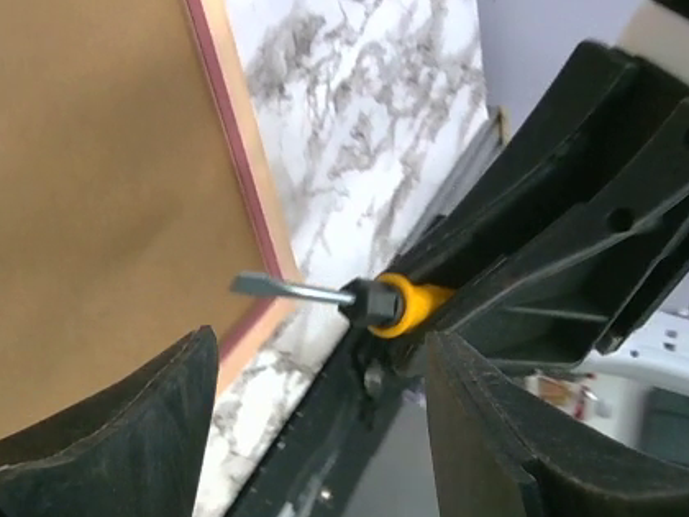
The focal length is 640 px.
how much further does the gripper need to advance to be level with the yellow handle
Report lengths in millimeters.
Around 38 mm.

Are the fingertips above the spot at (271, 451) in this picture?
Yes.

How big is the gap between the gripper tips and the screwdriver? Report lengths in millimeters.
Around 41 mm.

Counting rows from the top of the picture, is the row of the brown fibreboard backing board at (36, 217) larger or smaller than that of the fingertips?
Smaller.

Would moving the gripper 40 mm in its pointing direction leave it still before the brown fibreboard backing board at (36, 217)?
Yes.

